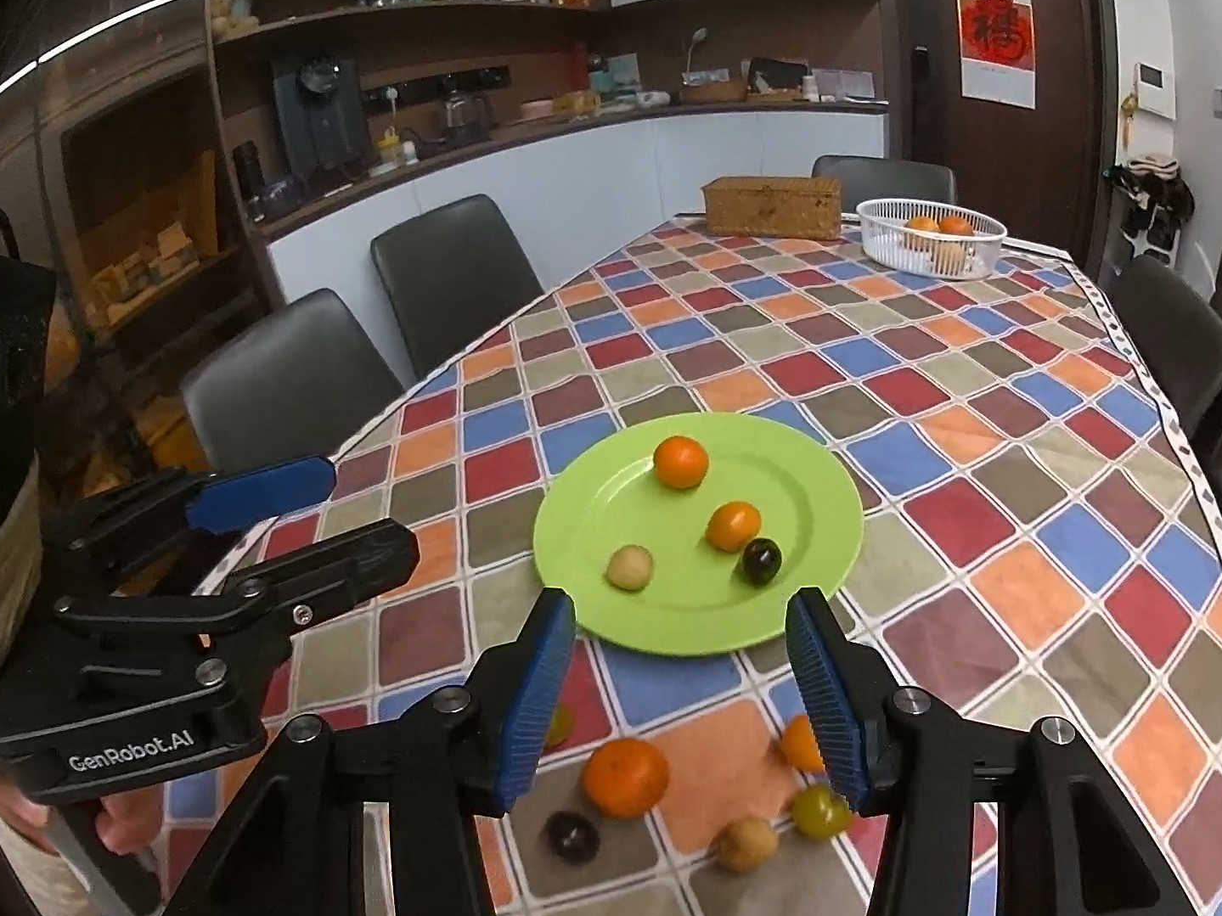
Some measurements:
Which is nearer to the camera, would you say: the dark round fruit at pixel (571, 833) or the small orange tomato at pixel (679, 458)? The dark round fruit.
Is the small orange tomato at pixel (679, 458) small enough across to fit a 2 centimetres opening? No.
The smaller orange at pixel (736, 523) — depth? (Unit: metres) 0.322 metres.
